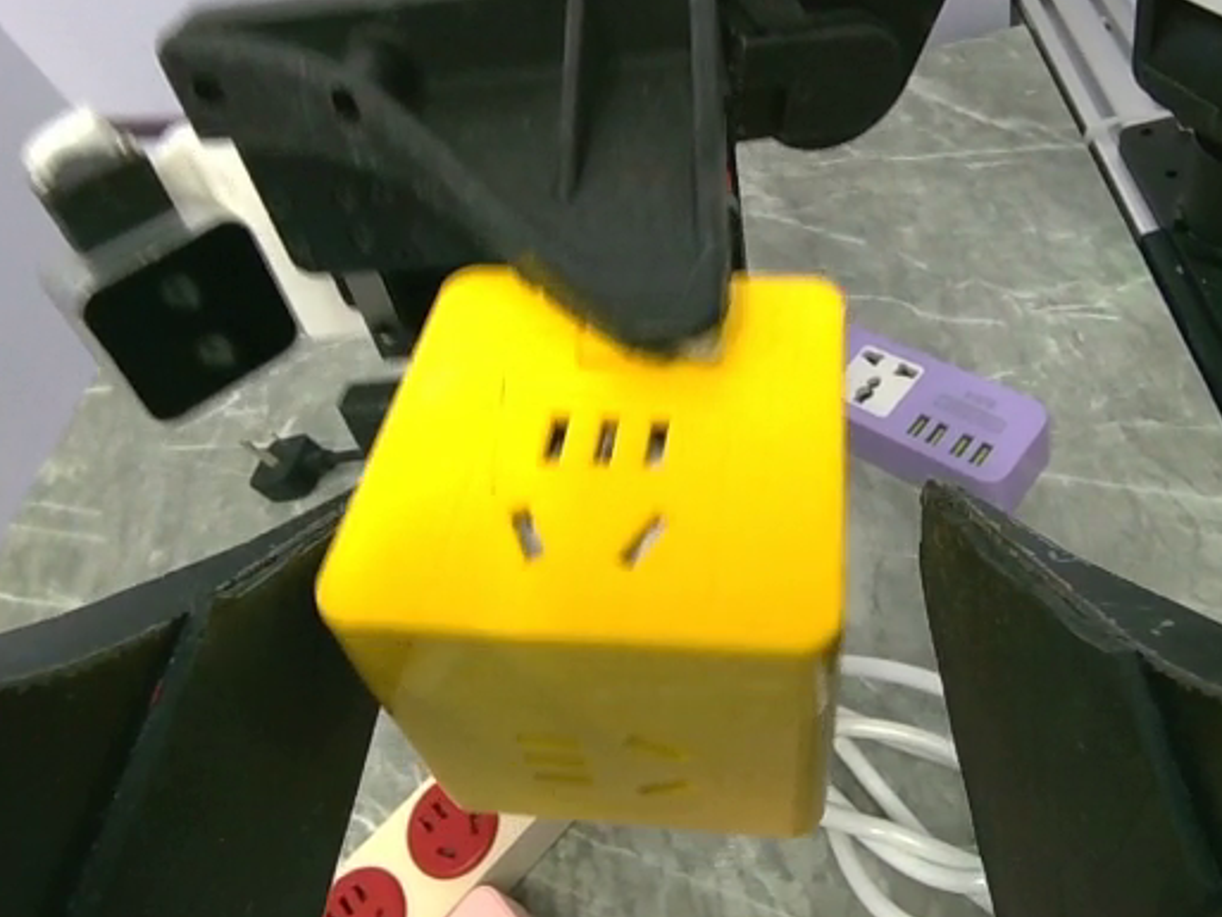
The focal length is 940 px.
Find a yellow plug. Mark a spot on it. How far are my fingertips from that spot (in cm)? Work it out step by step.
Where the fingertips would meet: at (667, 498), depth ≈ 14.9 cm
Yellow plug: at (582, 582), depth ≈ 10.4 cm
Forward = object depth - fingertip depth = 10.4 - 14.9 = -4.5 cm
Right of the fingertips ≈ -0.8 cm
Down from the fingertips ≈ 0.4 cm
Total distance = sqrt(forward^2 + right^2 + down^2) = sqrt((-4.5)^2 + (-0.8)^2 + 0.4^2) = 4.6 cm
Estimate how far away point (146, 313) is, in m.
0.212
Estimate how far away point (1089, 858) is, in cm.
8.5
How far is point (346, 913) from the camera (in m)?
0.340
